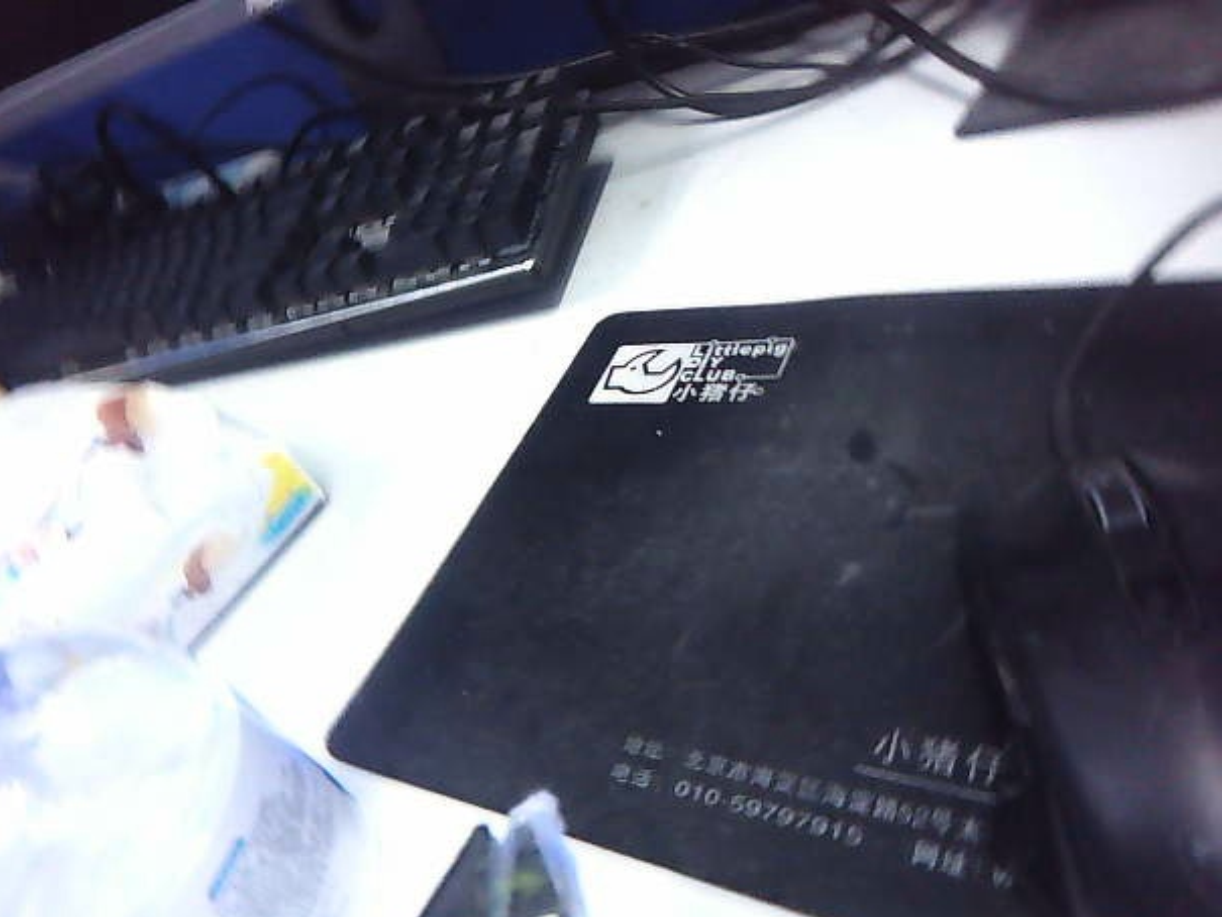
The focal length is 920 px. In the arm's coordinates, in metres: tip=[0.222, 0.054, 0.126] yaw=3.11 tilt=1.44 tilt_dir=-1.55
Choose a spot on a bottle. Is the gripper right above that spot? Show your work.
Bottle: pixel (91, 806)
Where the gripper would land: below the image
Gap right in the image ≈ -0.103 m
Gap up in the image ≈ 0.043 m
Image right, in the arm's axes = (cos(yaw), sin(yaw)) = (cos(3.11), sin(3.11)) = (-1.000, 0.032)
Image up, in the arm's axes = (-sin(yaw), cos(yaw)) = (-0.032, -1.000)
Move = gap right · image right + gap up · image up = -0.103 · (-1.000, 0.032) + 0.043 · (-0.032, -1.000) = (0.102, -0.046) m
Target = tip + move = (0.222, 0.054) + (0.102, -0.046) = (0.324, 0.008) m
Distance to move = √(0.102² + (-0.046)²) = 0.112 m
Lined up (within 0.02 m)? 0.112 ≥ 0.02, so no
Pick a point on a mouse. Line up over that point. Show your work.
Mouse: pixel (1122, 649)
Where the gripper would land: below the image
Gap right in the image ≈ 0.082 m
Gap up in the image ≈ 0.063 m
Image right, in the arm's axes = (cos(yaw), sin(yaw)) = (cos(3.11), sin(3.11)) = (-1.000, 0.032)
Image up, in the arm's axes = (-sin(yaw), cos(yaw)) = (-0.032, -1.000)
Move = gap right · image right + gap up · image up = 0.082 · (-1.000, 0.032) + 0.063 · (-0.032, -1.000) = (-0.084, -0.060) m
Target = tip + move = (0.222, 0.054) + (-0.084, -0.060) = (0.138, -0.006) m
Distance to move = √((-0.084)² + (-0.060)²) = 0.103 m
Lined up before the move (within 0.02 m)? 0.103 ≥ 0.02, so no
